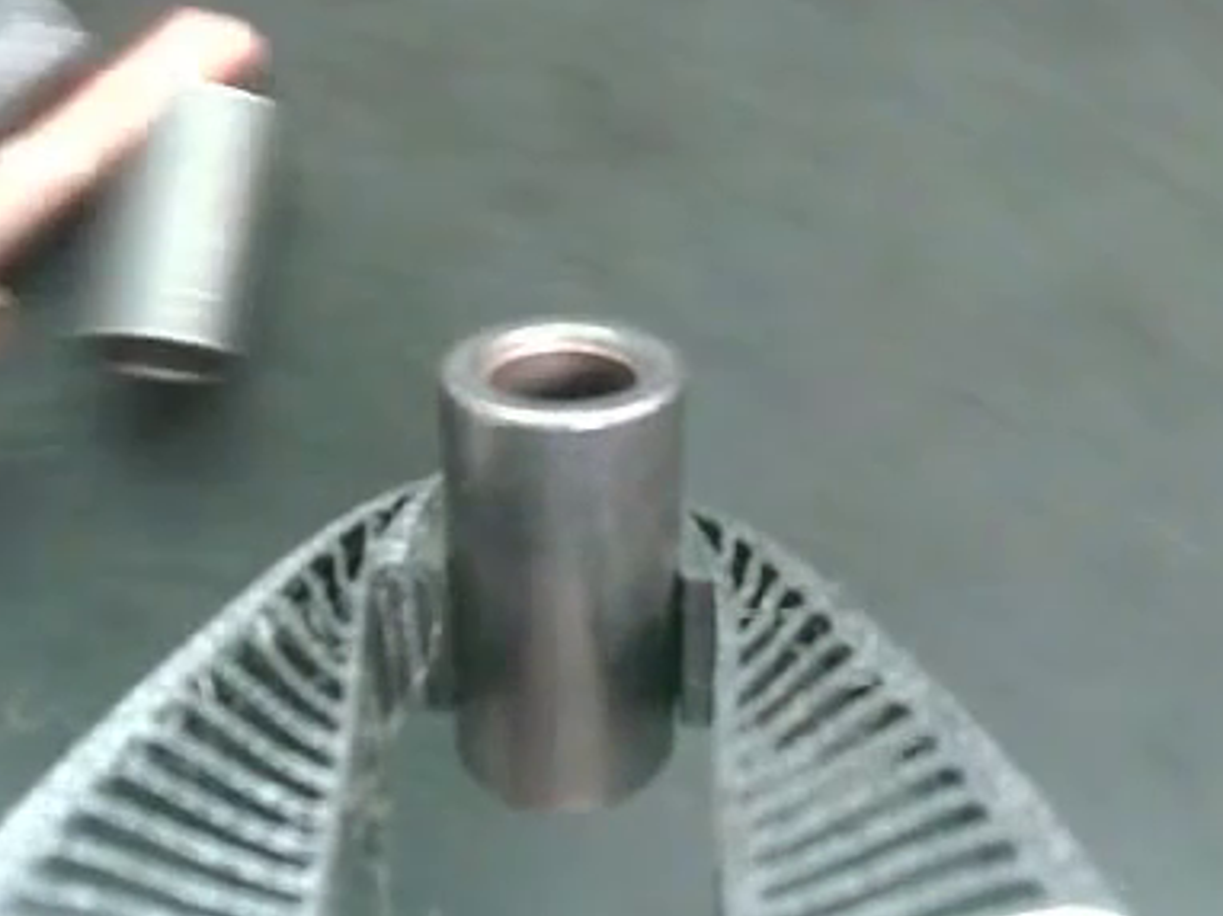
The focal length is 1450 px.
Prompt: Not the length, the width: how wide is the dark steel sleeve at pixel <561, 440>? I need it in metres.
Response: My estimate is 0.018m.

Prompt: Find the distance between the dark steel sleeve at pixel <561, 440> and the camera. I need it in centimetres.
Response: Roughly 10.4cm.

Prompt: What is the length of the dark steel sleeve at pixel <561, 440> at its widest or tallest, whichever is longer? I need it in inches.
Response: It's about 1.5in long.

